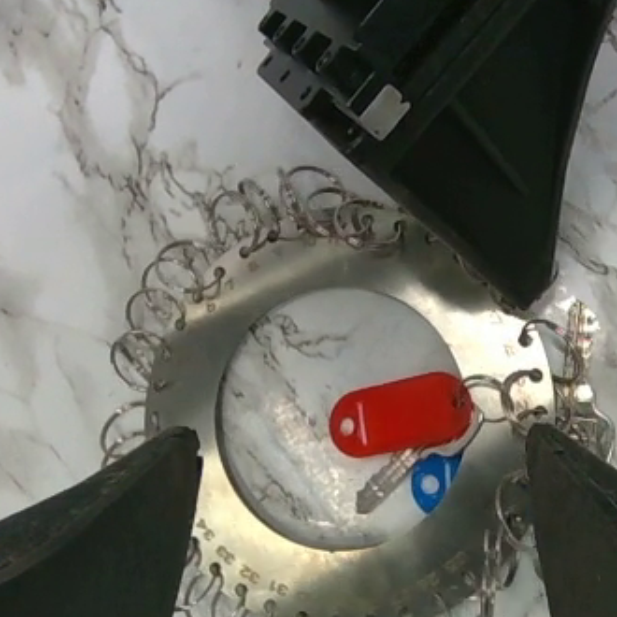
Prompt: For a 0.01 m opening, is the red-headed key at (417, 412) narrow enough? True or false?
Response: False.

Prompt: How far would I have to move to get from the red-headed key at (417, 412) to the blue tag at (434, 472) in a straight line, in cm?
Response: Just about 2.0 cm.

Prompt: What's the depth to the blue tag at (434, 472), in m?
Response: Roughly 0.235 m.

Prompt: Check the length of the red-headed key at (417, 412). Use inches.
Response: About 1.8 in, I think.

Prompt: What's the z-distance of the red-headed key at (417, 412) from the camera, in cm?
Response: 23.3 cm, roughly.

